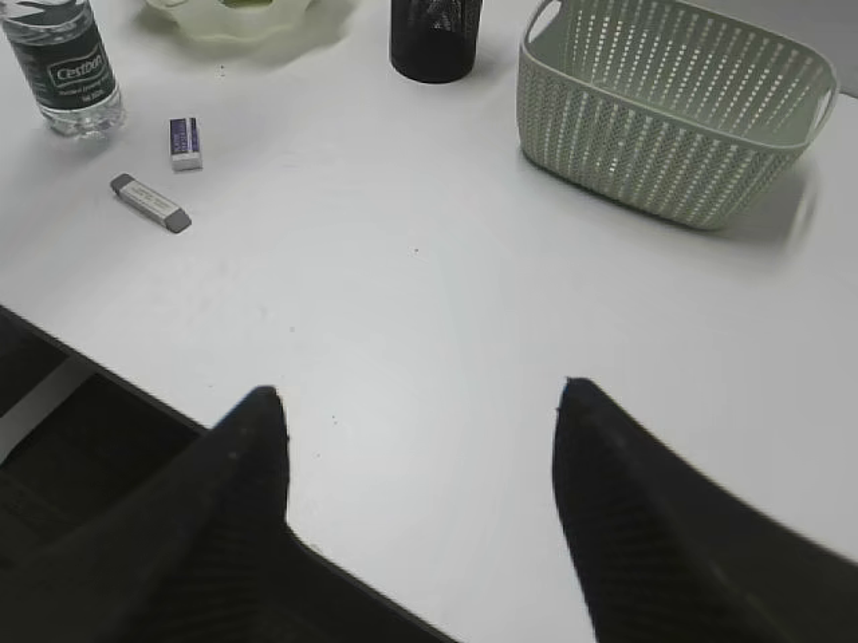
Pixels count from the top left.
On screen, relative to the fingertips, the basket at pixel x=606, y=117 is higher.
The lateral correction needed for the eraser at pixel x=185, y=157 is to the left.
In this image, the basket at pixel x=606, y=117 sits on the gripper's right.
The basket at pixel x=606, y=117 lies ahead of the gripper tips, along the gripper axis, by 34.1 centimeters.
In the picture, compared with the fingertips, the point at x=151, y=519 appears lower.
